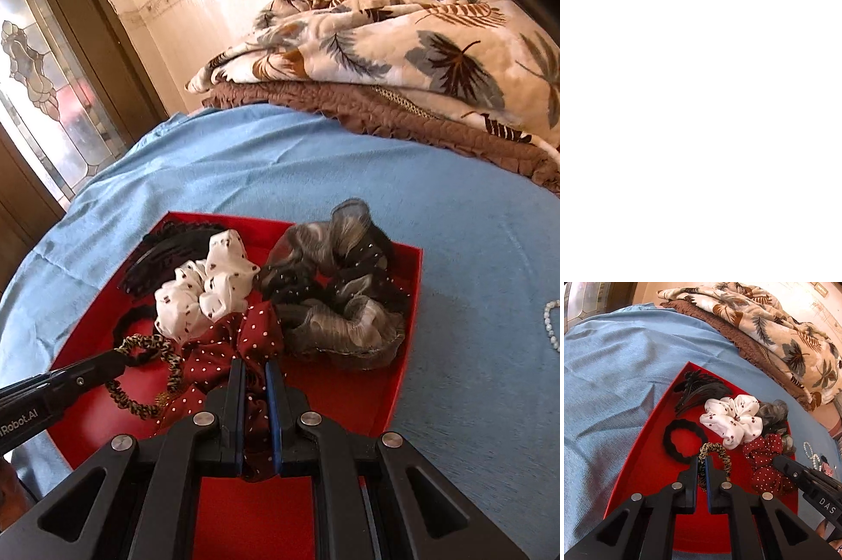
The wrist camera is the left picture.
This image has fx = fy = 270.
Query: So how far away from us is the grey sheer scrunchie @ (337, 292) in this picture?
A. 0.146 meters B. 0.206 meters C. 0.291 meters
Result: A.
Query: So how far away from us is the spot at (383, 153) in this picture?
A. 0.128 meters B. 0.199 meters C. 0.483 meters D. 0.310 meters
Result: D.
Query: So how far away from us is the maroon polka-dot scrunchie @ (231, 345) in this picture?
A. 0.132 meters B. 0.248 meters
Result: A.
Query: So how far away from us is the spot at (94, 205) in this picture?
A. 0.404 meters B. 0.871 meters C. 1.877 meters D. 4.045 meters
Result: A.
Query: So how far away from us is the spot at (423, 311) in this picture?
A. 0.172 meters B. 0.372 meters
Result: A.
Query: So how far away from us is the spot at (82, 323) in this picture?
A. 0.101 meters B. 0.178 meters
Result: B.
